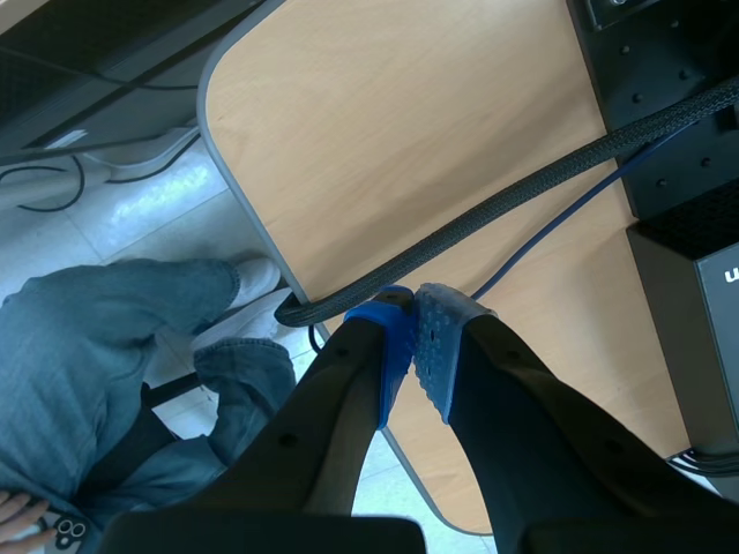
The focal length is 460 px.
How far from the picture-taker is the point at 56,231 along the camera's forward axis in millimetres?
1054

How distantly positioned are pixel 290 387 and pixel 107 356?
396 mm

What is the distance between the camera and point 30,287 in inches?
23.76

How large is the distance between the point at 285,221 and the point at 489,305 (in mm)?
162

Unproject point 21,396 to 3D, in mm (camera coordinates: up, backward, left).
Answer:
(-143, -580, 454)

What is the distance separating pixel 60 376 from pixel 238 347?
0.42 metres

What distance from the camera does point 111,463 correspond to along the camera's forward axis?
0.73 m

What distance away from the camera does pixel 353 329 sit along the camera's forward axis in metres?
0.10

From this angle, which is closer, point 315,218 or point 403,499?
point 315,218

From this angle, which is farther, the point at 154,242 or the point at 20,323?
the point at 154,242

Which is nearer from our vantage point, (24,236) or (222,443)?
(222,443)

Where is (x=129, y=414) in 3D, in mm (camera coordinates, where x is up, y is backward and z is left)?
(-211, -736, 397)

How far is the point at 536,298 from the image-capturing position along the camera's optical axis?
340 millimetres

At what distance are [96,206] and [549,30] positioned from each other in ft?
3.48

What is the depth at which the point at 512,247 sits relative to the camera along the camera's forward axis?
325 mm

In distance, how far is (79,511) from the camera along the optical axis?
0.66m

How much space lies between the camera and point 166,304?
808 millimetres

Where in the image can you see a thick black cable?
(508, 204)
